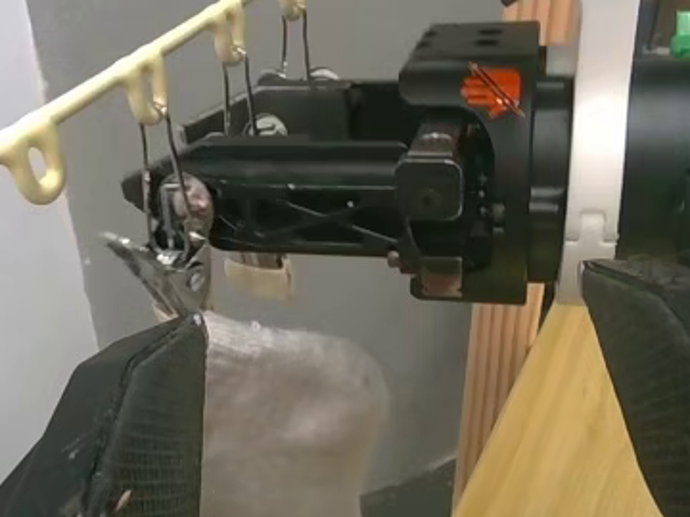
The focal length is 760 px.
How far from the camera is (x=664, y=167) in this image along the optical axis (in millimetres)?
130

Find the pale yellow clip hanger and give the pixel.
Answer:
[48,125]

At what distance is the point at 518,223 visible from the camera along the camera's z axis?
137 mm

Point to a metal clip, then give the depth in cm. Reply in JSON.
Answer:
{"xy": [173, 251], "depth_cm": 15.4}

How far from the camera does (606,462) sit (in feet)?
1.238

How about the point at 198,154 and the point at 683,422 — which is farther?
the point at 198,154

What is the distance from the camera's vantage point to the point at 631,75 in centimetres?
13.4

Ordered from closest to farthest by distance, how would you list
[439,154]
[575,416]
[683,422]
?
[683,422]
[439,154]
[575,416]

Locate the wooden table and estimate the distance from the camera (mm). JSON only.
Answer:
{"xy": [529, 487], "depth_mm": 360}

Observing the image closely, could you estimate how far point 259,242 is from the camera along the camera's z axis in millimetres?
151

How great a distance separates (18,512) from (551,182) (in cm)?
10.3

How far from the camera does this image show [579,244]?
13.5cm

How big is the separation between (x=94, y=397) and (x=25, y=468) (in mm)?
10

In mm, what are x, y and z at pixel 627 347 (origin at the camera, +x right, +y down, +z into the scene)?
(35, 11, 92)

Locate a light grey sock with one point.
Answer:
(282, 456)

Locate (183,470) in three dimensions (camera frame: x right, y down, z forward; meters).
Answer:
(-0.019, 0.025, 0.088)

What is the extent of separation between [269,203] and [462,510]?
0.244 meters

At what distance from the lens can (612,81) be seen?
131 mm

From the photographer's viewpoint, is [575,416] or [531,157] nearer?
[531,157]

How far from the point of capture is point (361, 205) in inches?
5.63

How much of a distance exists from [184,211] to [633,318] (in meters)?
0.092
